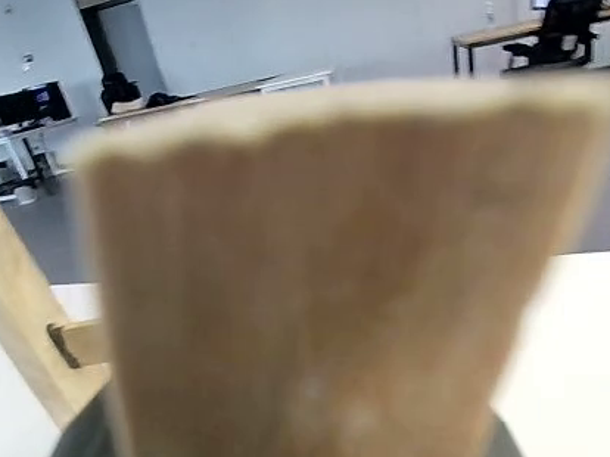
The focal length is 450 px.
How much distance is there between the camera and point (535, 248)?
1.92 inches

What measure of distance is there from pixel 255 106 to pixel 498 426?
0.183ft

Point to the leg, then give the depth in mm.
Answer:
(320, 314), 51 mm

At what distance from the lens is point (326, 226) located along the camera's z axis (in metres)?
0.047

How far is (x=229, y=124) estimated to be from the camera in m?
0.043

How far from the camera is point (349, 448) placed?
57 mm

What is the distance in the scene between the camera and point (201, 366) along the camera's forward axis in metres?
0.050

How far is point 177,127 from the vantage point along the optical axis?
43mm

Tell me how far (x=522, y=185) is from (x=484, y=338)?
1.9 cm

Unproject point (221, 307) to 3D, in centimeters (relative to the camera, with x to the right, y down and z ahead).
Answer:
(-0.9, 0.9, 4.8)

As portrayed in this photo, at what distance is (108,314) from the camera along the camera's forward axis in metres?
0.049

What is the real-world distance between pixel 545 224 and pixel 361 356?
0.025 meters

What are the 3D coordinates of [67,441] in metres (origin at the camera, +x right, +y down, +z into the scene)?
(-0.033, 0.030, 0.061)

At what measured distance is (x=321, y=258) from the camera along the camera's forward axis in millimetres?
49

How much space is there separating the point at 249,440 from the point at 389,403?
18 millimetres
